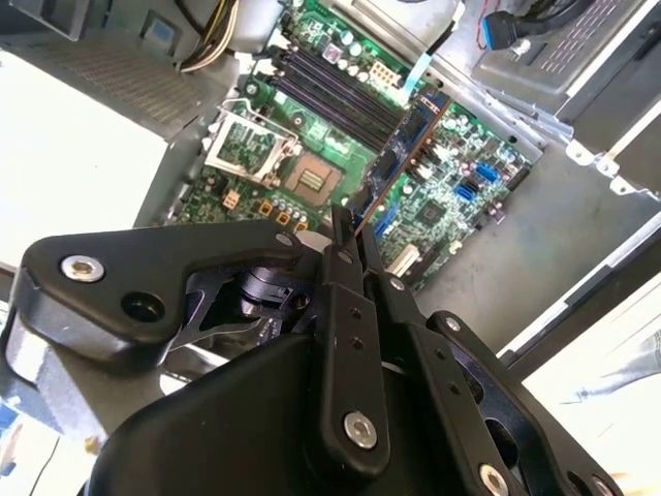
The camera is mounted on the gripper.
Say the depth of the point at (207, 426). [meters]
0.059 meters
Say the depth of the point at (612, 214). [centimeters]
26.8 centimeters
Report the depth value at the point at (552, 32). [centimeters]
24.8 centimeters
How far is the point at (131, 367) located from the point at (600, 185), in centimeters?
32.4 centimeters
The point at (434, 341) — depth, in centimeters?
9.5 centimeters
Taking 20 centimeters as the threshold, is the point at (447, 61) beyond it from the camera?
Yep
